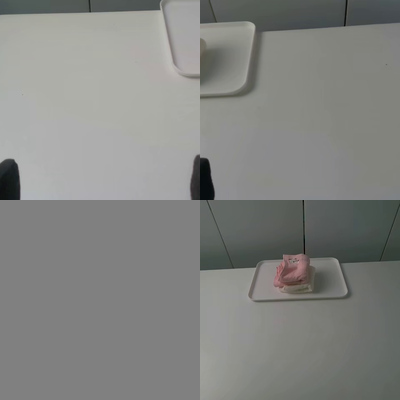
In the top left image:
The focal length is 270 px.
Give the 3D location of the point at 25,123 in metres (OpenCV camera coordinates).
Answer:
(-0.125, 0.039, 0.449)

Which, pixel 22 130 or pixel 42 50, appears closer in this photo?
pixel 22 130

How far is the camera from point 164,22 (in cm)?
60.9

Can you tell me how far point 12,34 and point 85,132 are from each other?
0.310 metres

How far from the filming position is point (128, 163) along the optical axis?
40.2 cm

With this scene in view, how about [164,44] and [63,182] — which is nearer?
[63,182]

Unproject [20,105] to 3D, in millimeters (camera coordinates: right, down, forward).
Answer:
(-141, 10, 472)

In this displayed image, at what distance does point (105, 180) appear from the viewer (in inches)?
15.19

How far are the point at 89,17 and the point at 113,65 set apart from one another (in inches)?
6.72

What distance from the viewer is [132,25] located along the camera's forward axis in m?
0.616

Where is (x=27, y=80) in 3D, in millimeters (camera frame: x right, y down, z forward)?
(-139, -37, 511)

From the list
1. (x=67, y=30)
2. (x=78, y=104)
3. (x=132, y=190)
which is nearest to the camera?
(x=132, y=190)

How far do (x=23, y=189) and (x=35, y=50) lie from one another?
299mm

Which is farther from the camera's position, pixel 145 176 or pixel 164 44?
pixel 164 44

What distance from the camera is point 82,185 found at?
0.382m

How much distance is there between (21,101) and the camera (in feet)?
1.571

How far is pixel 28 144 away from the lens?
0.423 m

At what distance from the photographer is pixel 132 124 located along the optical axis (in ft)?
1.462

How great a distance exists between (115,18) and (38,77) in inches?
9.57

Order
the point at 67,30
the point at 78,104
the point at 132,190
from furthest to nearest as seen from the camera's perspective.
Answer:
the point at 67,30, the point at 78,104, the point at 132,190

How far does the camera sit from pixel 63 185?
382mm

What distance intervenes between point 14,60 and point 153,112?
29.6cm

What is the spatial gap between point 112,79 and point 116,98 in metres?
0.047
